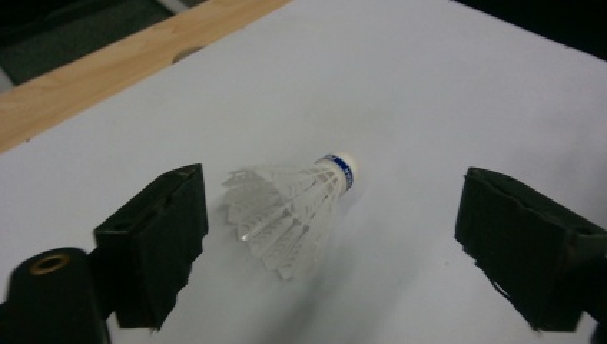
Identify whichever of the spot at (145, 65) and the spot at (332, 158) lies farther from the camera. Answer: the spot at (145, 65)
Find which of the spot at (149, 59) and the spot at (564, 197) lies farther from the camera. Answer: the spot at (149, 59)
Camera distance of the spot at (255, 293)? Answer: 16.6 centimeters
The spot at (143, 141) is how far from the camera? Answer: 22.1 centimeters
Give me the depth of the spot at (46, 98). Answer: 26.9 centimeters
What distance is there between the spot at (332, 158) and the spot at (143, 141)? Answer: 13.7 centimeters
